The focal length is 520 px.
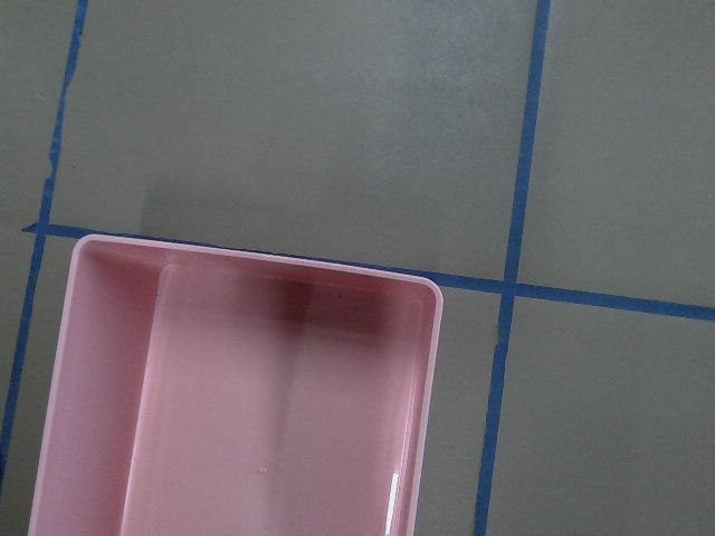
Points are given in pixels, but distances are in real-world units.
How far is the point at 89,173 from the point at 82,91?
0.077 metres

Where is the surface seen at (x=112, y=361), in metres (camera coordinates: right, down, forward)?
(-0.185, 0.071, 0.388)

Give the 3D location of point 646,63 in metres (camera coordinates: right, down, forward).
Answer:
(0.228, -0.162, 0.409)

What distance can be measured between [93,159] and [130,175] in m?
0.039

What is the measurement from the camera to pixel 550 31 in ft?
1.376

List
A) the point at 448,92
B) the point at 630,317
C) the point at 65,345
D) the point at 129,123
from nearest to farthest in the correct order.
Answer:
the point at 65,345
the point at 630,317
the point at 448,92
the point at 129,123

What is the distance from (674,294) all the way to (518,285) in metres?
0.116

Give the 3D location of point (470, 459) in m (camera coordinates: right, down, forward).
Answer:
(0.087, 0.150, 0.402)

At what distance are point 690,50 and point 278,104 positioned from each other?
334mm

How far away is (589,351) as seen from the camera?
39.8 cm

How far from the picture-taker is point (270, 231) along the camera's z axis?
43.2 cm

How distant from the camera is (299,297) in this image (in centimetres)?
42.2

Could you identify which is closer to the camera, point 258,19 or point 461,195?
point 461,195

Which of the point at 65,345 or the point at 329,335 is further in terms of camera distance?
the point at 329,335

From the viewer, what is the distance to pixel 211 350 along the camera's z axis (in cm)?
42.6

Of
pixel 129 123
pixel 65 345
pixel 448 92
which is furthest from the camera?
pixel 129 123

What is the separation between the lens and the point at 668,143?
1.322ft

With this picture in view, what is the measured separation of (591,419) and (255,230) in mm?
305

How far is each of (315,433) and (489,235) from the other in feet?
0.693

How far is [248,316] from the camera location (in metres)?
0.426

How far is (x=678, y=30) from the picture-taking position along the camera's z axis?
0.409m

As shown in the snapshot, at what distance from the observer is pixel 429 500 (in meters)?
0.402
